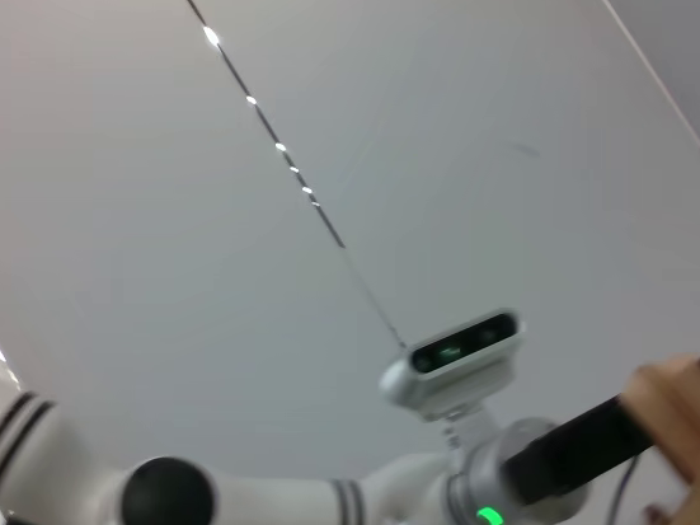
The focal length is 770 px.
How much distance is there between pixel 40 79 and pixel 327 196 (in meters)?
0.347

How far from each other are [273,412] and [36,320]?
0.931 feet

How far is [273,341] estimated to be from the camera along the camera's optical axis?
34.38 inches

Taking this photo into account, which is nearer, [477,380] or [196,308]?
[477,380]

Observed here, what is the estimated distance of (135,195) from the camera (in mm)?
875

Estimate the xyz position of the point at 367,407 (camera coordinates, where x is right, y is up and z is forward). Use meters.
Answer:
(0.020, -0.165, 0.874)

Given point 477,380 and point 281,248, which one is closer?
point 477,380

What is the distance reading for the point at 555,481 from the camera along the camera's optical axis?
1.424ft

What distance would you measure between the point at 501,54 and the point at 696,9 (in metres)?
0.210

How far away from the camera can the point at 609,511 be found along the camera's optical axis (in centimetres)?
86.8

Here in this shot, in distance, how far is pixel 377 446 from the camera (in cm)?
87.4

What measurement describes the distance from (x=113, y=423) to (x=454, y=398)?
50.8cm

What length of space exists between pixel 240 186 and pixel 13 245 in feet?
0.852

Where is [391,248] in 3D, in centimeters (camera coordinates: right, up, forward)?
(4.8, 1.6, 88.6)

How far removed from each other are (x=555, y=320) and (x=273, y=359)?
1.076ft

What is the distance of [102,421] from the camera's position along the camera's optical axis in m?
0.859

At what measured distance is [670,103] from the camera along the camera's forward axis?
91.5 cm

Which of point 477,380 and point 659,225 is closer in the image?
point 477,380

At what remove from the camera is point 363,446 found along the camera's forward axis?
2.863 ft

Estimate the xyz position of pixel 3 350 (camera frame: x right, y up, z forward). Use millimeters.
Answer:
(-384, -97, 857)

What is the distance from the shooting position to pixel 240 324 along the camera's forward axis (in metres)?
0.873
